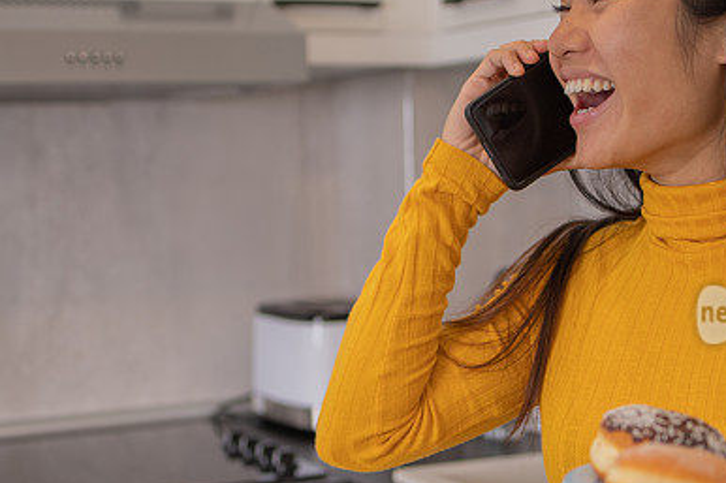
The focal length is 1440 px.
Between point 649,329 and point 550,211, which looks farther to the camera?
point 550,211

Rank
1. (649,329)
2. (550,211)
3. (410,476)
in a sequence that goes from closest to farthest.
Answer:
(649,329)
(410,476)
(550,211)

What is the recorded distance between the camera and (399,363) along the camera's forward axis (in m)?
1.16

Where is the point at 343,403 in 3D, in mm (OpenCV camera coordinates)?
(-16, 133, 1175)

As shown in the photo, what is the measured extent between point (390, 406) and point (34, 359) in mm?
1303

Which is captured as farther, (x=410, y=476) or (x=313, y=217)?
(x=313, y=217)

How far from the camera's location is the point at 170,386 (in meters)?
2.45

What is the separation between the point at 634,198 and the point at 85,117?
4.33ft

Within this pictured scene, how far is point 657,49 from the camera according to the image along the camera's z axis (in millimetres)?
1016

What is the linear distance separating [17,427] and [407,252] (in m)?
1.34

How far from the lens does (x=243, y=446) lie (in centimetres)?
211

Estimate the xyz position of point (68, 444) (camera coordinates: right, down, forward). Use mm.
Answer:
(-461, 318, 2240)

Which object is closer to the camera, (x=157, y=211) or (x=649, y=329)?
(x=649, y=329)

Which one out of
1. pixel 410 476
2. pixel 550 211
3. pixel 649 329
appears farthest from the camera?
pixel 550 211

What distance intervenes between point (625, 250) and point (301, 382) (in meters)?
1.16

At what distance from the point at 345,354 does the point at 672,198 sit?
0.99ft

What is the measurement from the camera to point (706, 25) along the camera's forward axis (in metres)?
1.02

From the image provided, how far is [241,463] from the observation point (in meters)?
2.05

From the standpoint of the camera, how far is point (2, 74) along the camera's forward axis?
1847mm

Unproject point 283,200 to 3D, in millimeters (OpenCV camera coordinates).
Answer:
(-140, -72, 2532)

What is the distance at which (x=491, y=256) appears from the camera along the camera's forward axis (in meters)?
2.36

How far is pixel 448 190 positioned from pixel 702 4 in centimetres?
26

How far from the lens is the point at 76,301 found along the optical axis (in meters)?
2.37
